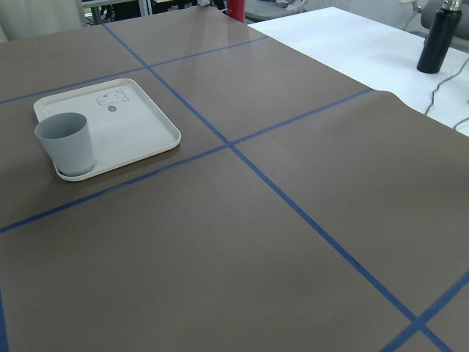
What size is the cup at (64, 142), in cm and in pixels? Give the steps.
Real size ≈ 10.0 cm
Endpoints: (57, 114), (73, 175)
Apparent size = √((73 - 57)² + (175 - 114)²) = 63 px
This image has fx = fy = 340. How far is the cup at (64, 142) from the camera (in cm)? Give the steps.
Distance from the camera = focal length · real size / apparent size = 340 · 10.0 / 63 = 54.0 cm
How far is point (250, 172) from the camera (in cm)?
57.3
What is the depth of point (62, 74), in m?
0.853
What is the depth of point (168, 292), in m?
0.409
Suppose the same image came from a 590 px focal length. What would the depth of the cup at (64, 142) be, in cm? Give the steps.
Distance from the camera = focal length · real size / apparent size = 590 · 10.0 / 63 = 93.7 cm
